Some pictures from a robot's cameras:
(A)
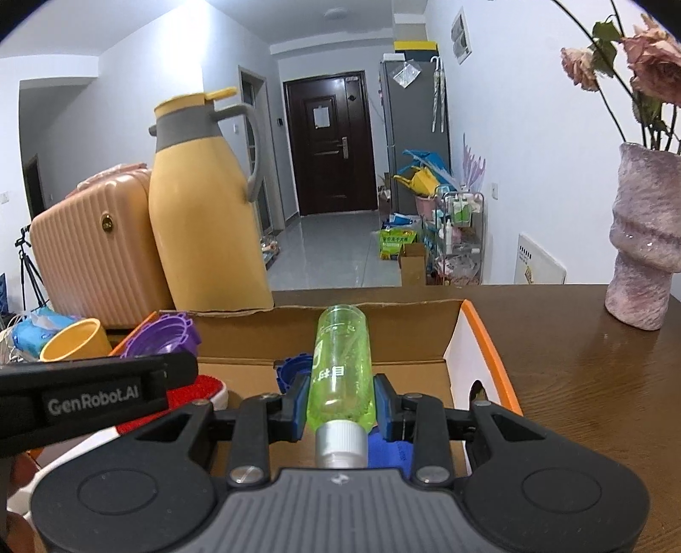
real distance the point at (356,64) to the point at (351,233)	8.0 ft.
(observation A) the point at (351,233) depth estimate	11.7 ft.
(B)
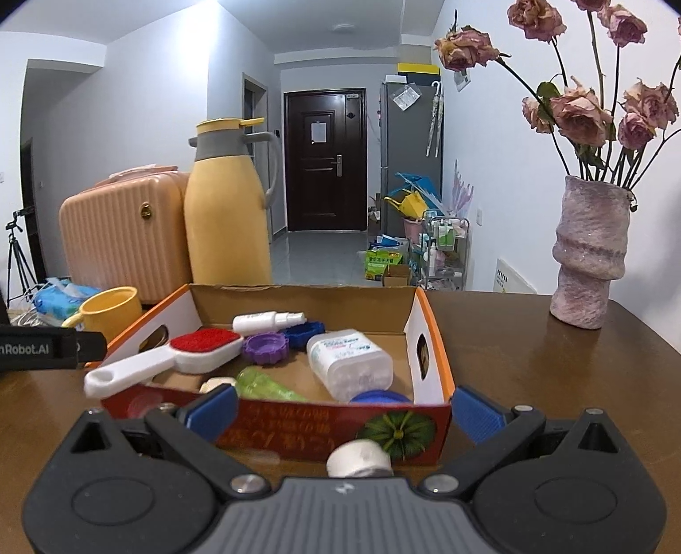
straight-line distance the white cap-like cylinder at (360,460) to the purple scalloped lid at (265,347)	0.7 ft.
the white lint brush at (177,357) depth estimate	0.9 ft.
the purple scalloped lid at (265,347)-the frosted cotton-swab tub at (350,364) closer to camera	The frosted cotton-swab tub.
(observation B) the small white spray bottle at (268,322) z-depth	1.4 ft.
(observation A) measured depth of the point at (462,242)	5.8 ft.
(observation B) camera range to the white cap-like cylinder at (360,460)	0.6 ft.
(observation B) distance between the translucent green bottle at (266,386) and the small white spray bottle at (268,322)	0.5 ft.
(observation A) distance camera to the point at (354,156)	13.1 ft.
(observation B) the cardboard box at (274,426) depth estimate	0.7 ft.
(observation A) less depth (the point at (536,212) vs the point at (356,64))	The point at (536,212).
